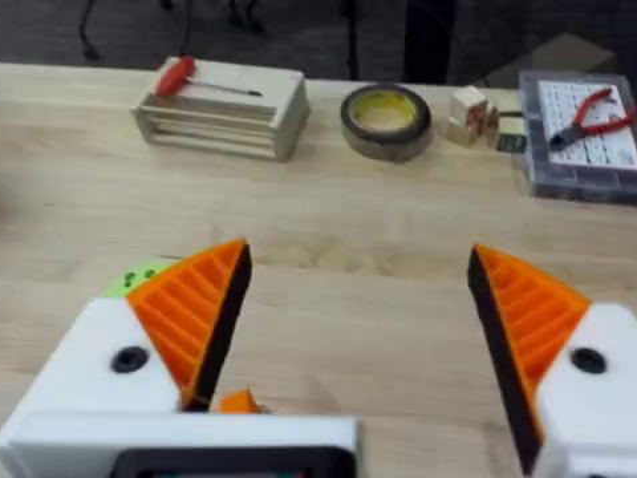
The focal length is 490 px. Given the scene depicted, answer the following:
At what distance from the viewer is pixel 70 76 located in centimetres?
72.6

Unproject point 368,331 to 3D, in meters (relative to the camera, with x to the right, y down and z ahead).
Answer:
(0.046, 0.085, 0.448)

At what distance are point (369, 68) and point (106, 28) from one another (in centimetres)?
139.1

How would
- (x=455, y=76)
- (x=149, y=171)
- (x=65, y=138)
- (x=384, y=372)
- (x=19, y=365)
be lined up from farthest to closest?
(x=455, y=76) > (x=65, y=138) > (x=149, y=171) > (x=19, y=365) > (x=384, y=372)

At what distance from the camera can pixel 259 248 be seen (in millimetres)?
513

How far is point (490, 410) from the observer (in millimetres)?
397

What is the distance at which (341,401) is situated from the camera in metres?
0.412

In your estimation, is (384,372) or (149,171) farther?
(149,171)

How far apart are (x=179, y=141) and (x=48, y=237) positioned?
0.596 feet

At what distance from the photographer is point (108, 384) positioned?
0.393 ft

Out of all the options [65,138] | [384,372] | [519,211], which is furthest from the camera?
[65,138]

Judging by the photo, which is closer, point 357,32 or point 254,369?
point 254,369

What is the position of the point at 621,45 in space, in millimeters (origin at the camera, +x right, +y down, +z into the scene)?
(1373, -877, 2110)

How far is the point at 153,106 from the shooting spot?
0.596 meters

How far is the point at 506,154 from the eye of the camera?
0.568 meters

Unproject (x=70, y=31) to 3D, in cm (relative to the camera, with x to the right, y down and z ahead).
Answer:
(-127.3, -107.4, 256.6)

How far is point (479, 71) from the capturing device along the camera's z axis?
6.764 feet

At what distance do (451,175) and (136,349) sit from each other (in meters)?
0.481

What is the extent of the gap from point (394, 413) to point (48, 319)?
1.109 ft

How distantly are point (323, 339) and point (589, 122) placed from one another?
39.1 centimetres

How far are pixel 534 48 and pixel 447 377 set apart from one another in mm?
2181

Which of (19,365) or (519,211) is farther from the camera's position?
(519,211)

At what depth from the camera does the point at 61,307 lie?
19.27 inches
